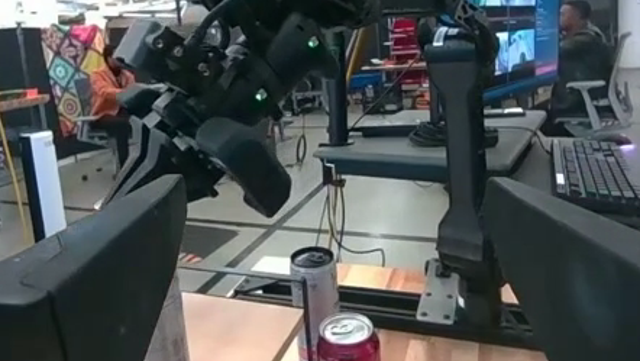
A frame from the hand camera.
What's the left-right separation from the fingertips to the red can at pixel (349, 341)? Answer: right by 1.7 inches
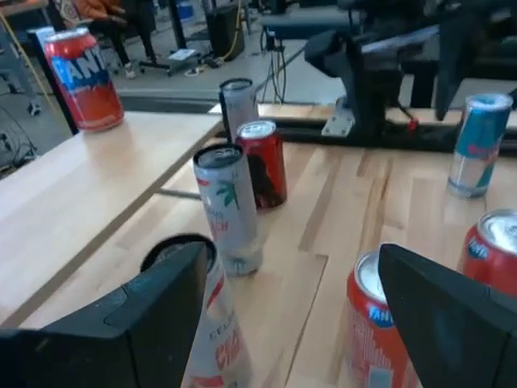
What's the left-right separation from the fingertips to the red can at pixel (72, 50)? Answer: left by 9.4 inches
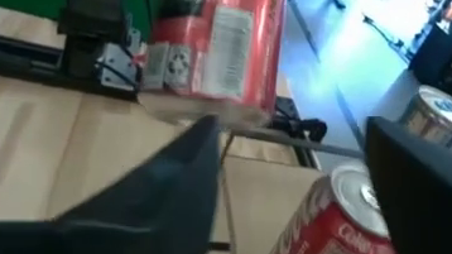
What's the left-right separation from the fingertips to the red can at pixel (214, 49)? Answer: left by 1.3 inches
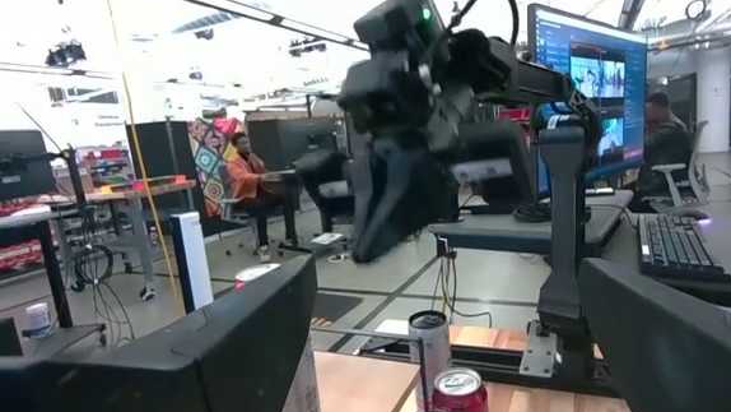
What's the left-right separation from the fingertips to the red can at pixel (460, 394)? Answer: right by 1.7 inches
